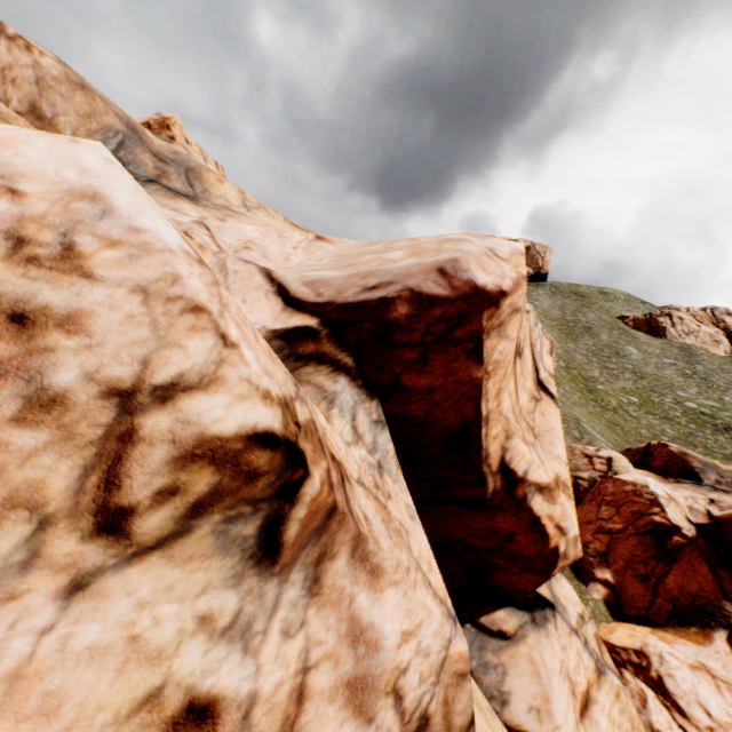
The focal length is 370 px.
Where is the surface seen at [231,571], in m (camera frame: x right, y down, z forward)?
(-1.31, 2.00, 3.57)

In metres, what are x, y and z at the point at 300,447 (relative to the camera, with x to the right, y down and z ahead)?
(-0.73, 0.90, 4.05)

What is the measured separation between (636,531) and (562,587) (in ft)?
33.1

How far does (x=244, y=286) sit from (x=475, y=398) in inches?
182

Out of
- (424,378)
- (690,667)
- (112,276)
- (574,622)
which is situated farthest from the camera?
(690,667)

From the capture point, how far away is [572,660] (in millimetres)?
9250

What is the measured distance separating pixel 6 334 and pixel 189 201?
10.1 meters

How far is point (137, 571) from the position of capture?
3.07m

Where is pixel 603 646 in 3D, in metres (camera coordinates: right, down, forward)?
(6.71, 7.94, 10.34)

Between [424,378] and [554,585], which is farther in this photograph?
[554,585]

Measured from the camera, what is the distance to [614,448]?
2958cm

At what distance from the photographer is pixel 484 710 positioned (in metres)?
6.43

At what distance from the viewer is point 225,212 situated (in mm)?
12812

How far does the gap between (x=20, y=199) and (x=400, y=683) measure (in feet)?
22.0

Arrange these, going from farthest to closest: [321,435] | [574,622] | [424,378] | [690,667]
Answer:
[690,667] → [574,622] → [424,378] → [321,435]

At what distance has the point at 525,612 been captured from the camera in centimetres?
901

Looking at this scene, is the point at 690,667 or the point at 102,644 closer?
the point at 102,644

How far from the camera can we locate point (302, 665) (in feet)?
12.6

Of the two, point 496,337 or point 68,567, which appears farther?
point 496,337

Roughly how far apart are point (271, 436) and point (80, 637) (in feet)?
6.84

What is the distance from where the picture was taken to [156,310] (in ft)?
11.8

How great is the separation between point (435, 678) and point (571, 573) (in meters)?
16.5

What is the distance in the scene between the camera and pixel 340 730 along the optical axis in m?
3.94
